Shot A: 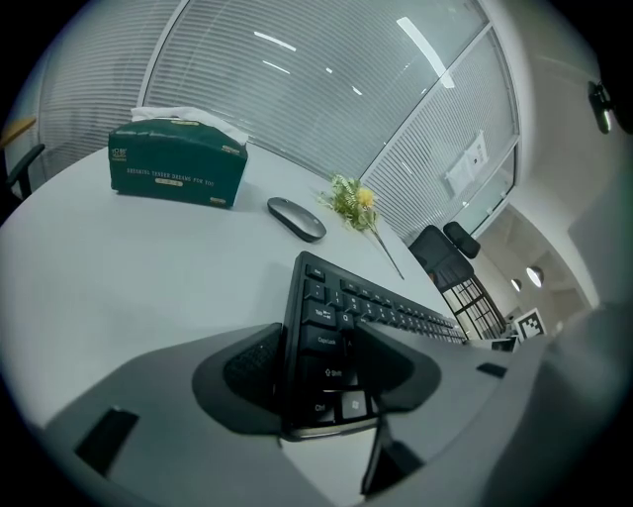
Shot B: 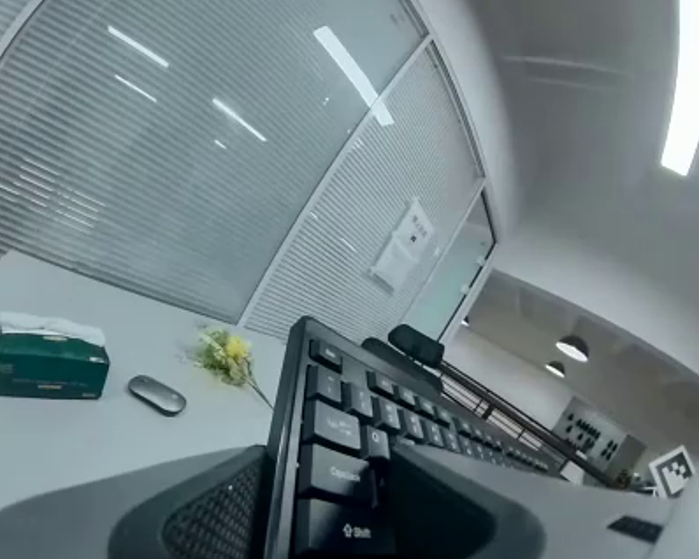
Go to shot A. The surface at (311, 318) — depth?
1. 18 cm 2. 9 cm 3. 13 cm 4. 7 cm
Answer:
2
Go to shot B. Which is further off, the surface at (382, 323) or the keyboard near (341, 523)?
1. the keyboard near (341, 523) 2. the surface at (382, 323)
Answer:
2
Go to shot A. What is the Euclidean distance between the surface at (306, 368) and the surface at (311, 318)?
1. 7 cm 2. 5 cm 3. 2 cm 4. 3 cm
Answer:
4
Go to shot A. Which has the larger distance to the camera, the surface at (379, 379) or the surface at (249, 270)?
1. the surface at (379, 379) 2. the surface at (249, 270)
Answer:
2
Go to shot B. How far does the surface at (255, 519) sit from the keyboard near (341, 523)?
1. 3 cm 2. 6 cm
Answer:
1
